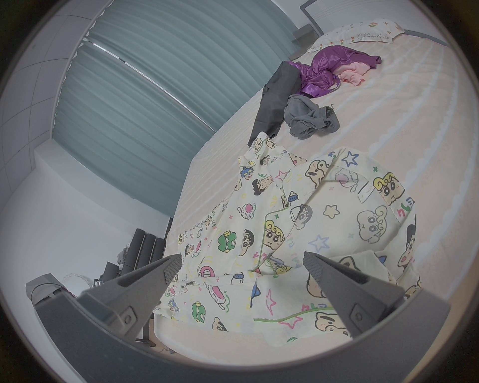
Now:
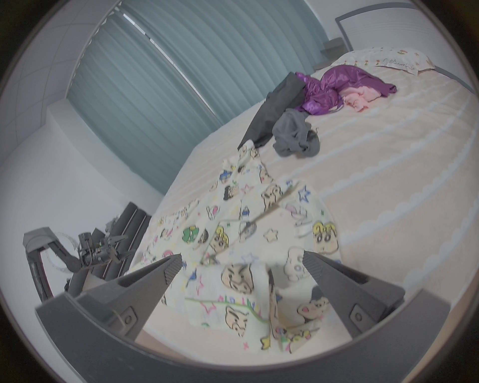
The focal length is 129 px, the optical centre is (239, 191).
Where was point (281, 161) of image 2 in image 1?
[304, 143]
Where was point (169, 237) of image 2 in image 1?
[198, 252]
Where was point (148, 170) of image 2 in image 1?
[149, 193]
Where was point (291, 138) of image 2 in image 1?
[310, 117]
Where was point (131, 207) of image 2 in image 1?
[140, 233]
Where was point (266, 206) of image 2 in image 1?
[316, 183]
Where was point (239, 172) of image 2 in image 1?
[262, 164]
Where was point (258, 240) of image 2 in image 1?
[319, 221]
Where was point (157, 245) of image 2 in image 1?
[185, 264]
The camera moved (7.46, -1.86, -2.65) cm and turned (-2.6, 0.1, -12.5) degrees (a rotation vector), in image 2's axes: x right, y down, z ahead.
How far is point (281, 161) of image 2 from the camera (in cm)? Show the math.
In image 1: (304, 143)
Lens distortion: too large to triangulate
Estimated depth ≈ 29.3 cm
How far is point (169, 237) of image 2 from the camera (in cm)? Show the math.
In image 1: (198, 252)
Lens distortion: too large to triangulate
Estimated depth ≈ 35.9 cm
